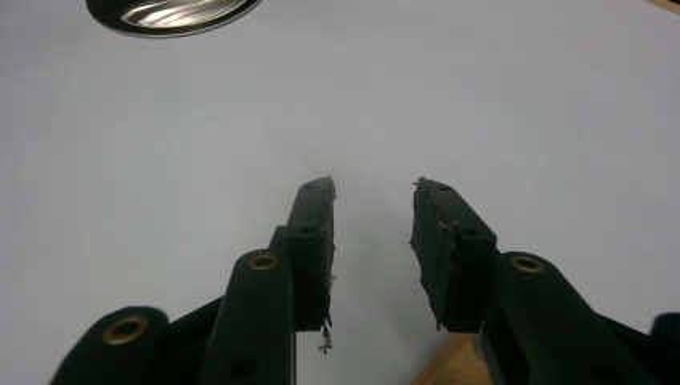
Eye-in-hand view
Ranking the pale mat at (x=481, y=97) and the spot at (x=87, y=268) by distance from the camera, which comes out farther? The pale mat at (x=481, y=97).
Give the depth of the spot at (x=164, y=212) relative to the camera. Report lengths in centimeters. 18.1 centimeters.
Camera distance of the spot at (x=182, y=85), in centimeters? 22.9 centimeters.
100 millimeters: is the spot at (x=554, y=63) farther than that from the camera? Yes.
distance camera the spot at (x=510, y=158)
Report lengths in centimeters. 19.9 centimeters.
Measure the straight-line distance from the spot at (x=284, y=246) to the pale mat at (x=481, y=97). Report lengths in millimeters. 195 millimeters.
